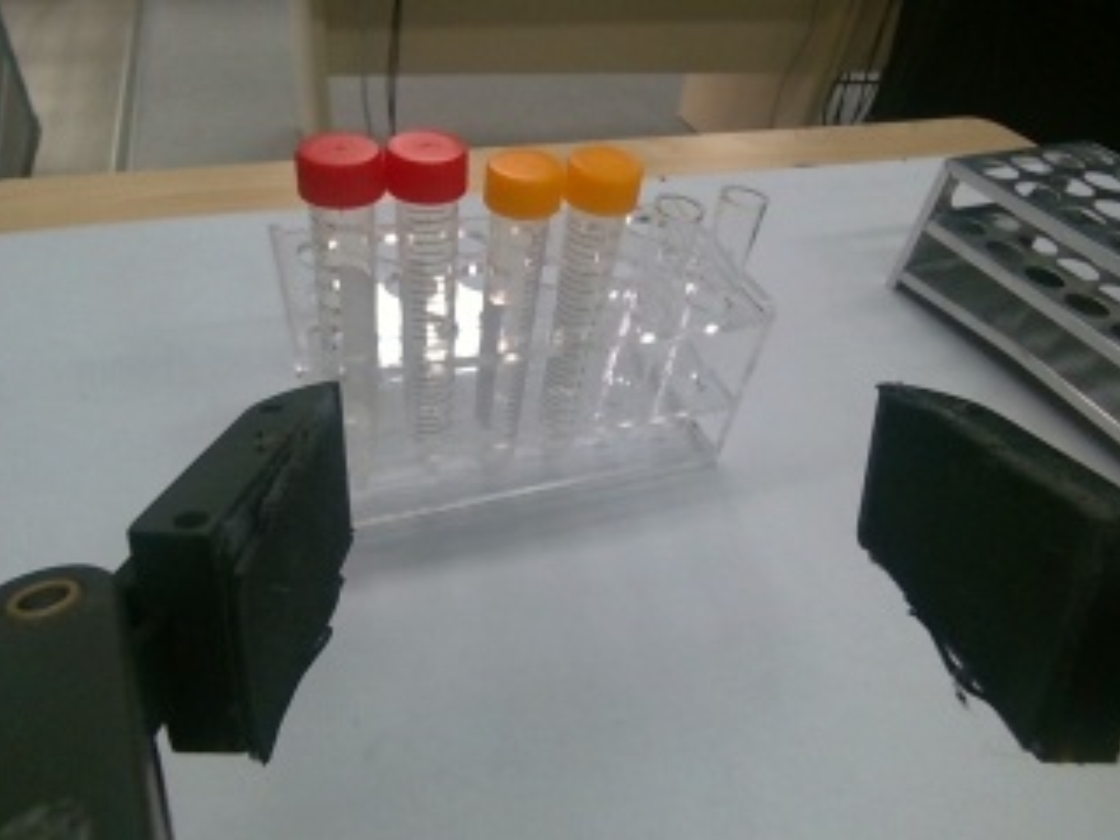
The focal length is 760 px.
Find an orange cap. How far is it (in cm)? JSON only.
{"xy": [526, 173], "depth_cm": 19.7}
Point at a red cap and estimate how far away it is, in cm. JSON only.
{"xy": [341, 159], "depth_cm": 17.8}
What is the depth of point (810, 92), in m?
1.725
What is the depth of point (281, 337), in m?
0.329
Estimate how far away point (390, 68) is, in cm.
144.3
